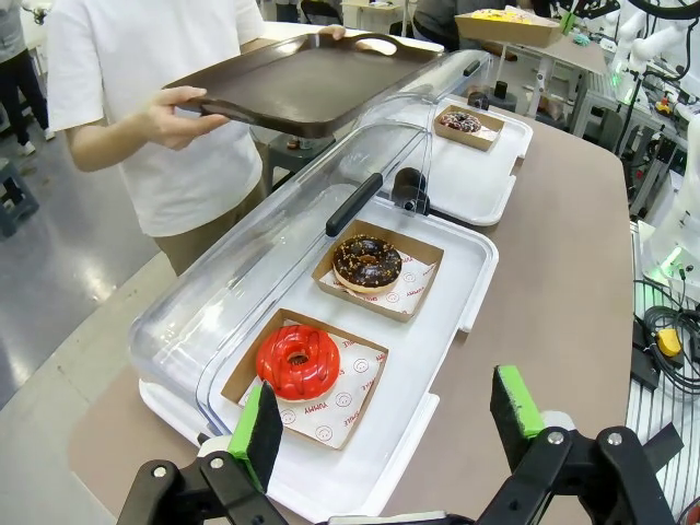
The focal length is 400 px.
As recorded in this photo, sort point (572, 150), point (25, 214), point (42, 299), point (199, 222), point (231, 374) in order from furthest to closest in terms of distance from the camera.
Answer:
point (25, 214), point (42, 299), point (572, 150), point (199, 222), point (231, 374)

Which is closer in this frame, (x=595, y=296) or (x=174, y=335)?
(x=174, y=335)

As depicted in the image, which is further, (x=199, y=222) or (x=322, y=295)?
(x=199, y=222)

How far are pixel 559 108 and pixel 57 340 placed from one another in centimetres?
300.4

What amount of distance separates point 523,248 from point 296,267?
43.4cm

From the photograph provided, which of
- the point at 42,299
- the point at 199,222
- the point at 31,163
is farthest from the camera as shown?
the point at 31,163

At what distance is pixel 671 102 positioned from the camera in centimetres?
166.5

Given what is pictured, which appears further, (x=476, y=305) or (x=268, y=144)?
(x=268, y=144)

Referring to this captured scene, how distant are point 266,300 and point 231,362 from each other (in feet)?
0.626

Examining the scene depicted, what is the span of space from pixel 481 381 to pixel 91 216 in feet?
7.201

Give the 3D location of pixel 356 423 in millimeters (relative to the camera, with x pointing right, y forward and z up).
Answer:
(7, 393, -162)

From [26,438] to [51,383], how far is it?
10.33 inches

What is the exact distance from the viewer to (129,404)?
40.6cm

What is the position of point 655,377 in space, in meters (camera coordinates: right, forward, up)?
(0.583, 0.575, -0.208)

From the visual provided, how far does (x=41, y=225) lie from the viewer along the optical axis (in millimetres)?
1830

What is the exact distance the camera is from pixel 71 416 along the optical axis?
115.7 centimetres

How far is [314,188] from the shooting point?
1.223 ft

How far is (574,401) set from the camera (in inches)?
16.64

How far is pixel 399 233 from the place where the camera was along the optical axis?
22.14 inches

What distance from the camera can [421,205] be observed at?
0.585 m

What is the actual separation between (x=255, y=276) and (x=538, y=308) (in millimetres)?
407

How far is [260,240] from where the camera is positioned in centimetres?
32.9

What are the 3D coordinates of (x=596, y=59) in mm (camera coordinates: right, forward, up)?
(1459, 1789, 1231)
